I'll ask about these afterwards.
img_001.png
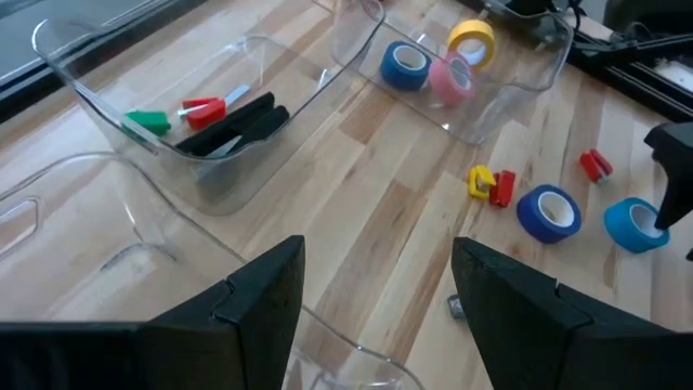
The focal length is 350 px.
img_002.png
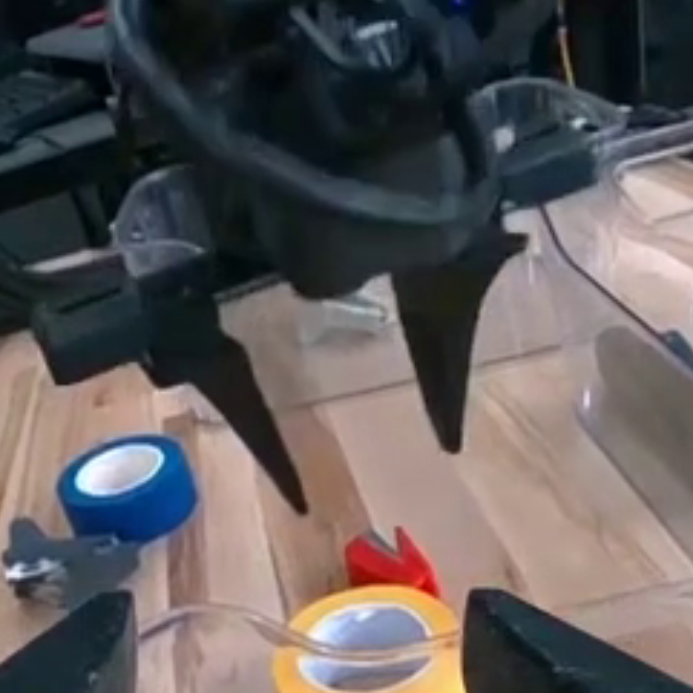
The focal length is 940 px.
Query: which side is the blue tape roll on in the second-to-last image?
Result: right
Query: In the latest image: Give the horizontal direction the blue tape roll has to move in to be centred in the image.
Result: right
